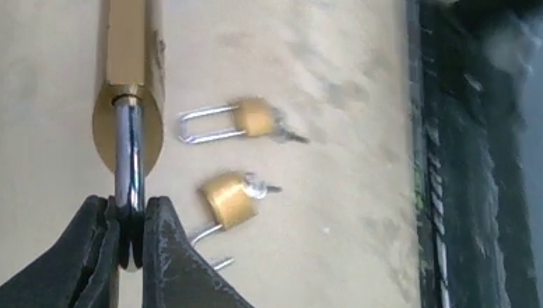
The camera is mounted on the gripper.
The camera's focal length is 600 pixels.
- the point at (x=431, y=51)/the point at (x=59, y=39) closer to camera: the point at (x=59, y=39)
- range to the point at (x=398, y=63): 61.6cm
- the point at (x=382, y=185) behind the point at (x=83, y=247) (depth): 46.0cm
